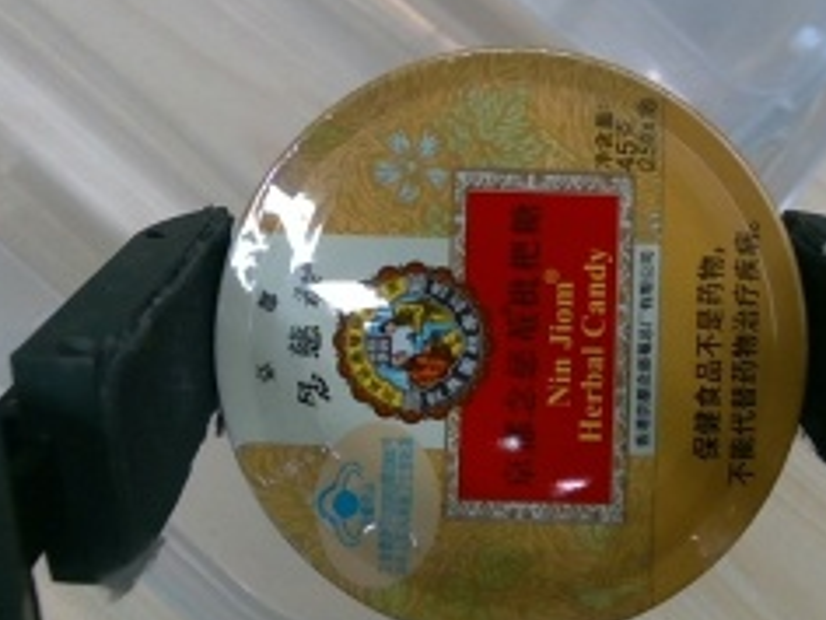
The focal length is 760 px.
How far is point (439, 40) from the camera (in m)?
0.263
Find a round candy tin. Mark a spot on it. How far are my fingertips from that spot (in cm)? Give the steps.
Where the fingertips would meet: at (496, 254), depth ~ 11.2 cm
Round candy tin: at (512, 352), depth ~ 7.6 cm
Ahead = object depth - fingertip depth = 7.6 - 11.2 = -3.6 cm
Right of the fingertips ~ -0.1 cm
Down from the fingertips ~ 0.8 cm
Total distance = sqrt(ahead**2 + right**2 + down**2) = sqrt((-3.6)**2 + (-0.1)**2 + 0.8**2) = 3.7 cm
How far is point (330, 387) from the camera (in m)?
0.076
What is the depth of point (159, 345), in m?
0.071
